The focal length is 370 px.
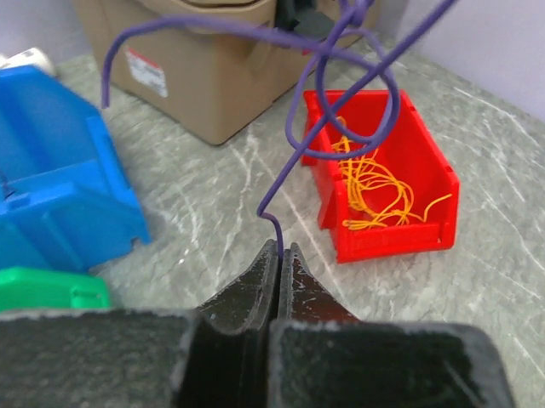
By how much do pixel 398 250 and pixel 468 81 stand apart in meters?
0.40

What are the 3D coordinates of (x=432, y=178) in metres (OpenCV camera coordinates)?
(0.159, -0.025, 0.354)

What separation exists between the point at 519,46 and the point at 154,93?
0.53m

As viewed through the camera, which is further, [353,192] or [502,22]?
[502,22]

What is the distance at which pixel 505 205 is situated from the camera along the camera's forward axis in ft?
1.38

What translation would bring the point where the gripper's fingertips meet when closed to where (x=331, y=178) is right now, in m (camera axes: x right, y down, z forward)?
(0.048, -0.041, 0.174)

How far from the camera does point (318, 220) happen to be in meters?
0.38

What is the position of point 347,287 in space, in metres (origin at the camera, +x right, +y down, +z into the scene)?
(0.071, 0.079, 0.341)

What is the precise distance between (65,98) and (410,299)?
0.37 meters

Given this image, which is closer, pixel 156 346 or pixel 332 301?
pixel 156 346

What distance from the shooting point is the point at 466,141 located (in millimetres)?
484

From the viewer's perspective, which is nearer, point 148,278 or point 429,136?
point 148,278

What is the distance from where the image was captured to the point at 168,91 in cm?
41.1

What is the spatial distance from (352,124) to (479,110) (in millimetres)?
248

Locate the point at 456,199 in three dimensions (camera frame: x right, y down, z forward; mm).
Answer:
(172, -4, 330)

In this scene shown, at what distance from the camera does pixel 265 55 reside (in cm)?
37.6

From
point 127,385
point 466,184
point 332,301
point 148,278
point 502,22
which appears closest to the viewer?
point 127,385

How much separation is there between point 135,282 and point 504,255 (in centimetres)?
37.3

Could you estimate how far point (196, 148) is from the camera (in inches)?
17.05

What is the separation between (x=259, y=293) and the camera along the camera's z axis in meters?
0.09

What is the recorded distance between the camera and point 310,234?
0.37m

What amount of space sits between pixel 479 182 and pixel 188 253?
1.168 ft

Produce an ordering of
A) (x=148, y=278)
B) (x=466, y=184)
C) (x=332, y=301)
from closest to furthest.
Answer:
(x=332, y=301)
(x=148, y=278)
(x=466, y=184)

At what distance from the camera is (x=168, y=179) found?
402mm

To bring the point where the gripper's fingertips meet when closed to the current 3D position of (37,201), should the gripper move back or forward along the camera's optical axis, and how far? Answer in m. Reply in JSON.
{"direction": "forward", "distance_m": 0.091}

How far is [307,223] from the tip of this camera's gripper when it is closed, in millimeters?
235

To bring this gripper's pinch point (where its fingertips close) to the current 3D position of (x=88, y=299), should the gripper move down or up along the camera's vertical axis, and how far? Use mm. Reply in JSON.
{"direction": "down", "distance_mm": 52}
